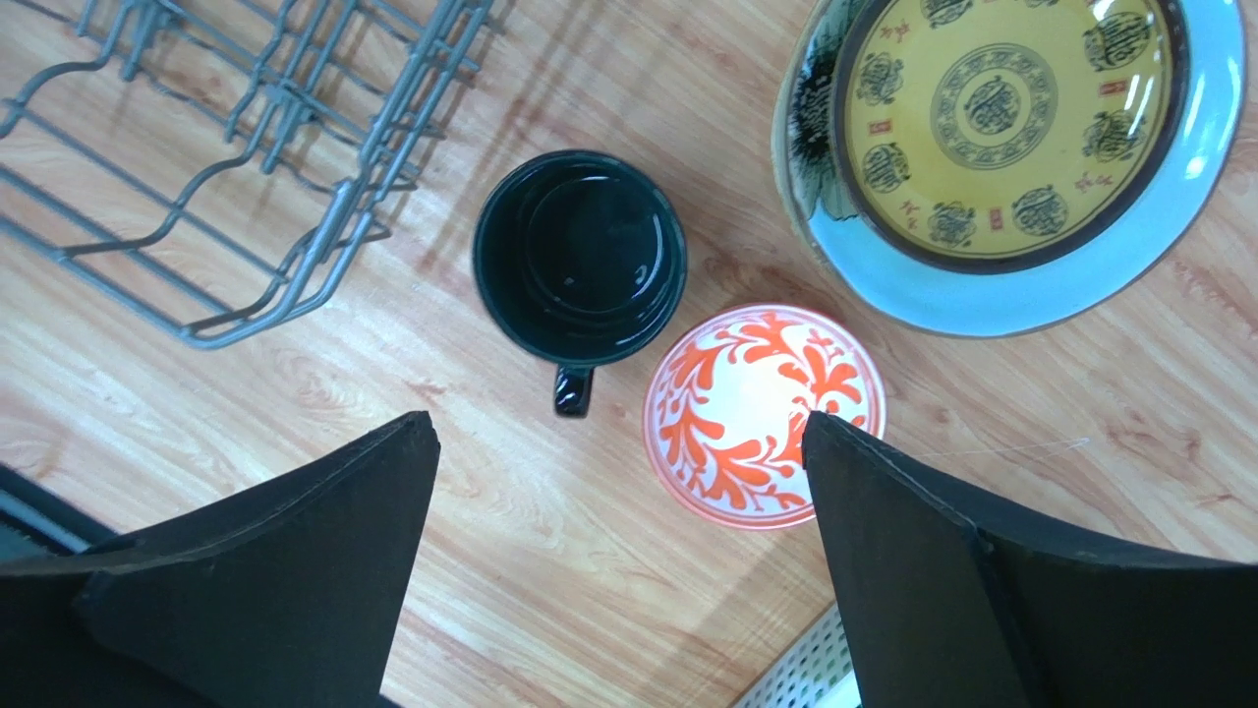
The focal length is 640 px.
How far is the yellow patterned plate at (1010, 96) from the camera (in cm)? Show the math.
Actual span ~ 14.9 cm
Edges: (833, 136), (1172, 136)
Span in pixels = 1172 - 833 = 339 px
Depth = focal length * actual span / span in pixels = 640 * 14.9 / 339 = 28.1 cm
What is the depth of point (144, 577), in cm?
5.9
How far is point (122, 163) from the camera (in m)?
0.342
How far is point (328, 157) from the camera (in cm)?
33.5
